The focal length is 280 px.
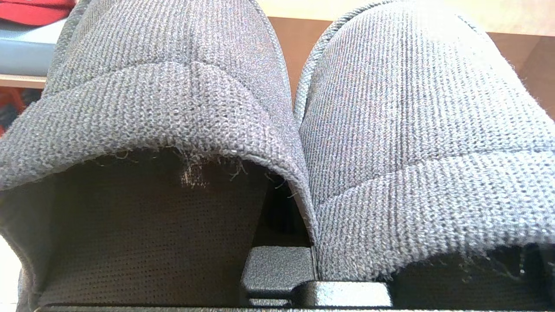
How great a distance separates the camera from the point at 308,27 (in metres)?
0.601

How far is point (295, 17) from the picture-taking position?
597 millimetres

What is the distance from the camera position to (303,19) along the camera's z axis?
0.600 meters

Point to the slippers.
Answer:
(277,130)
